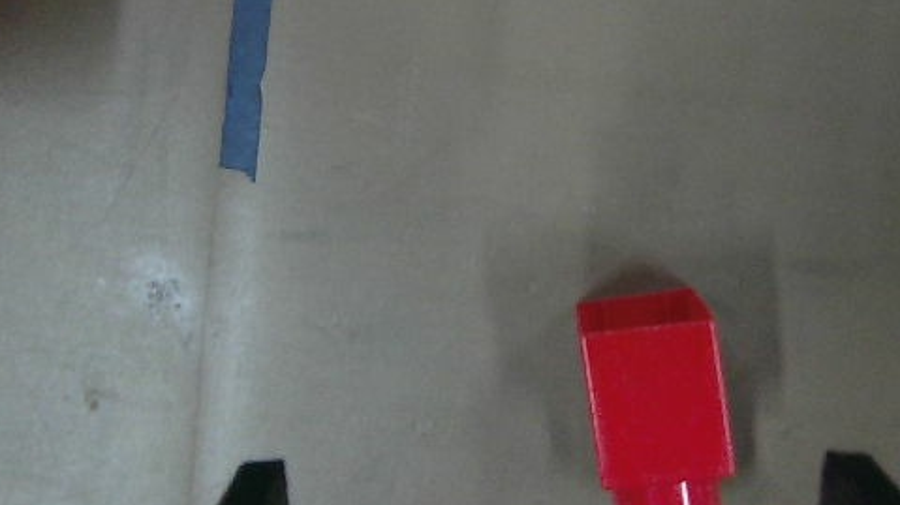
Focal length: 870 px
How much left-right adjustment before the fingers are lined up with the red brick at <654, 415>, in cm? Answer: 2.7 centimeters to the right
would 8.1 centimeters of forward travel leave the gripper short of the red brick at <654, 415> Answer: no
